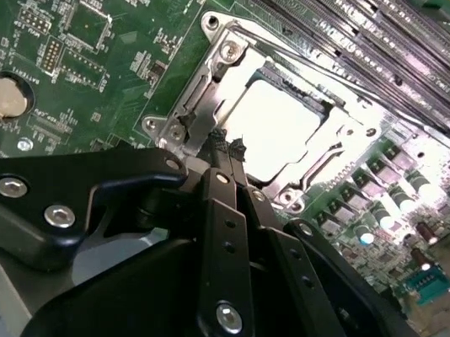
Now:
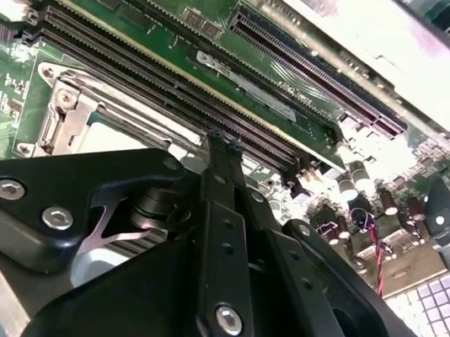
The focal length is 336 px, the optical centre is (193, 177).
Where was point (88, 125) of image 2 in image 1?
[247, 86]
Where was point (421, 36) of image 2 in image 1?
out of view
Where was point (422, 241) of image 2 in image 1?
out of view
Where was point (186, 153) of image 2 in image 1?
[348, 118]
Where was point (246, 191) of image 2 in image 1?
on the gripper
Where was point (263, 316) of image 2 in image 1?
on the gripper
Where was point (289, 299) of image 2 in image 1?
on the gripper
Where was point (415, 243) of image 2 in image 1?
out of view
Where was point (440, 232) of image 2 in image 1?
out of view
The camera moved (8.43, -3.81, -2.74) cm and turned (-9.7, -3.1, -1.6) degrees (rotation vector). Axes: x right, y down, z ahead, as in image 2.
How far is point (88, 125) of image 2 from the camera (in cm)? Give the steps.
In image 1: (247, 86)
Lens distortion: small
With the camera's turn undone = (247, 86) rotated by (9.7, 3.1, 1.6) degrees = (274, 22)
Parallax in x = 274 − 88 = 186 px
Pixels from centre = 274 − 193 = 81 px
Depth = (focal length × move right − pixels from centre × move ahead) / parallax = (336 × 8.43 − 81 × (-2.74)) / 186 = (2832.48 − (-221.94)) / 186 = 3054.42 / 186 = 16.4 cm
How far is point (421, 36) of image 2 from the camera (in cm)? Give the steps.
In image 1: out of view, so can't triangulate
Estimated depth ≈ 6.4 cm
